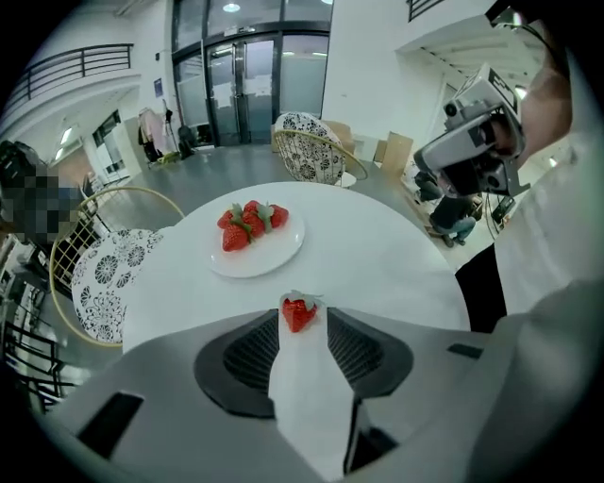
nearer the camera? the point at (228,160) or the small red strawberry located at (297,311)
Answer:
The small red strawberry located at (297,311) is the nearer one.
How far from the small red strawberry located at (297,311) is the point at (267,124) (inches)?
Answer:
My estimate is 144.9 in.
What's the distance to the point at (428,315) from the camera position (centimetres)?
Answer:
Its depth is about 13.0 cm.
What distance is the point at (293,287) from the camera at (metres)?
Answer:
It's about 0.152 m away.
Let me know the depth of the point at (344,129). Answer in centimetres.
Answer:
Maybe 189.7 cm.
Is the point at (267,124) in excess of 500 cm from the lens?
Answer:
no
